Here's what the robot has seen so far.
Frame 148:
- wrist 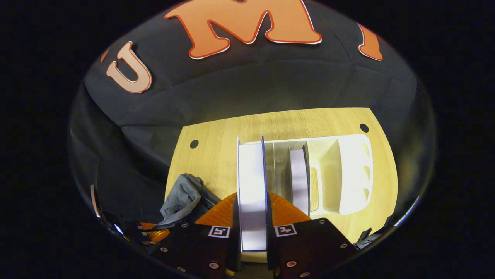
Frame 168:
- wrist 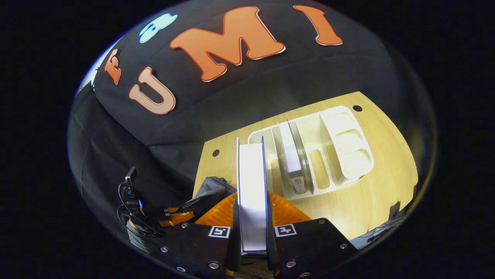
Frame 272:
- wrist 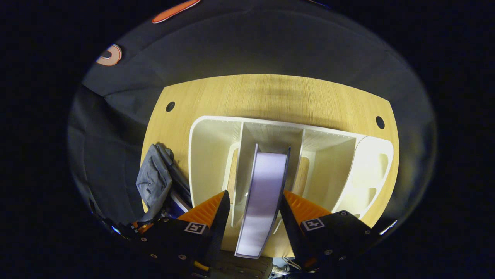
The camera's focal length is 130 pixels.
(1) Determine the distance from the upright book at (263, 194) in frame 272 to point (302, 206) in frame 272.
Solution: 1.8 in.
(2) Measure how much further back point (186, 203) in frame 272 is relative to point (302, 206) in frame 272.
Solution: 8.2 in.
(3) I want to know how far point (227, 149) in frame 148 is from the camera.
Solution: 20.6 in.
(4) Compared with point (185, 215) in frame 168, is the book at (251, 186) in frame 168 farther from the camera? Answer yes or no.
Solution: No.
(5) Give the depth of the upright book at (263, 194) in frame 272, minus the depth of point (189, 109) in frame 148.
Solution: -15.5 in.
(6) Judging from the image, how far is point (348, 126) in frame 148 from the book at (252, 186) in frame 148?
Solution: 21.4 in.
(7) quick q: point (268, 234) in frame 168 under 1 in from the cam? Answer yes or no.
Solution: No.
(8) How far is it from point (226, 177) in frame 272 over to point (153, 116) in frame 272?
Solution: 18.3 in.
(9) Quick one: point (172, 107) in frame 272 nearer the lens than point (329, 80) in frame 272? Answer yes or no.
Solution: No.
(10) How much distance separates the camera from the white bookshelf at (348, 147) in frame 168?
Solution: 10.1 in.
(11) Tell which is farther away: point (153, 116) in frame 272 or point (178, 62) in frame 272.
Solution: Point (153, 116) in frame 272.
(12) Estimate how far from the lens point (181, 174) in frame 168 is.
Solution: 40.2 in.
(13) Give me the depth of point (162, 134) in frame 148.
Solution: 27.3 in.
